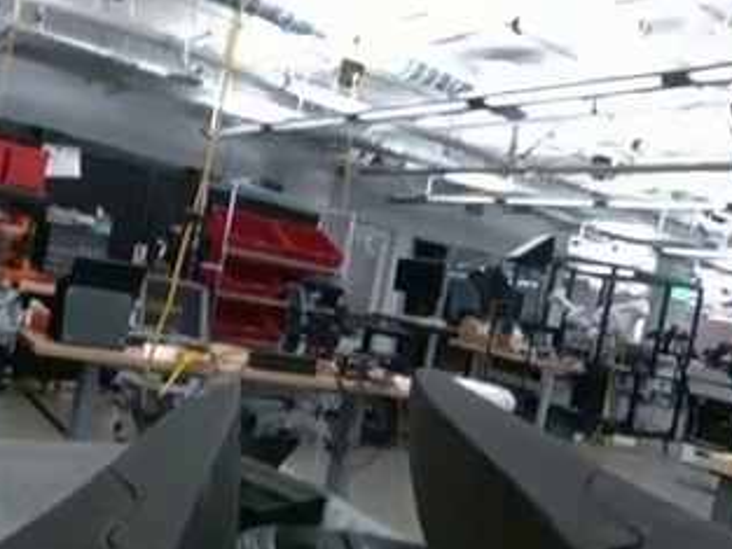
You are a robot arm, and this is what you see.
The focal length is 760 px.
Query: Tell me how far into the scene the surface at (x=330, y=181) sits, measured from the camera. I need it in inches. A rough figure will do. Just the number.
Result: 206
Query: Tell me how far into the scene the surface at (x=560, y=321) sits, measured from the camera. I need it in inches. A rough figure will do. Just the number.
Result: 219
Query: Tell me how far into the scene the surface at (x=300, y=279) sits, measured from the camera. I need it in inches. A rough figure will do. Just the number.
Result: 197
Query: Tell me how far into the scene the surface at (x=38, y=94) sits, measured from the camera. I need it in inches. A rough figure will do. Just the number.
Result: 175
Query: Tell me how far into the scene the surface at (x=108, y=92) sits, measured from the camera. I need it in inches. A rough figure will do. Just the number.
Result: 183
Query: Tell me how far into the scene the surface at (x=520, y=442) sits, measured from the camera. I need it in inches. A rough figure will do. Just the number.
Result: 3
